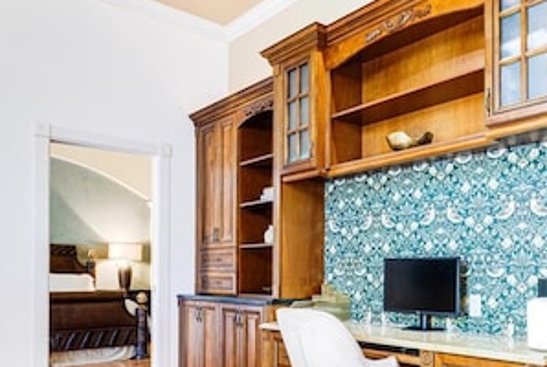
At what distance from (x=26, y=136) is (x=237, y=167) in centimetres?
163

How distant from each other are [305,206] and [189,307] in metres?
1.57

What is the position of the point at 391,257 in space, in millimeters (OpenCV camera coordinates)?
(802, 501, 3545)

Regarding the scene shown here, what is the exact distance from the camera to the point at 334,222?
4.20m

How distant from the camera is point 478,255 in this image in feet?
9.90

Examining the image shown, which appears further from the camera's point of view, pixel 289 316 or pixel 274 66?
pixel 274 66

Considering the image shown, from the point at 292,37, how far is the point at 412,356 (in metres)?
2.41

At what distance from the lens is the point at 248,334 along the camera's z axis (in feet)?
13.5

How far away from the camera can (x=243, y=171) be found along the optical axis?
4883 millimetres

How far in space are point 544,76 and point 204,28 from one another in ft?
12.8

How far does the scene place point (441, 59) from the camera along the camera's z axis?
342 cm

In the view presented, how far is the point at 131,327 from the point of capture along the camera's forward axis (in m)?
7.88

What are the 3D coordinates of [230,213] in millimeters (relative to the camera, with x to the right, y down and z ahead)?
(-358, 285, 4884)

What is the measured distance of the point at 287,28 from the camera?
5069 mm

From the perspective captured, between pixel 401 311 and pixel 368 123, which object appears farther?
pixel 368 123

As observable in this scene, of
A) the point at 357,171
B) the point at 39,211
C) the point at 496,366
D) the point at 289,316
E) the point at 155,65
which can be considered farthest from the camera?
the point at 155,65

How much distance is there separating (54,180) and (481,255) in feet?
29.4

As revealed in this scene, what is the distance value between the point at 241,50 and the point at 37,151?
214 cm

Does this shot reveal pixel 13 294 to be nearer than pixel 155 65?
Yes

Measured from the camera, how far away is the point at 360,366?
2.57 m

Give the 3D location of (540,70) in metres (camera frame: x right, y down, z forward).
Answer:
(1.23, -0.52, 2.44)

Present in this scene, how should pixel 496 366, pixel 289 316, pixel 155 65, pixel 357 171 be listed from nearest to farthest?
pixel 496 366 → pixel 289 316 → pixel 357 171 → pixel 155 65

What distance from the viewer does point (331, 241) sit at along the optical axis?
4210mm
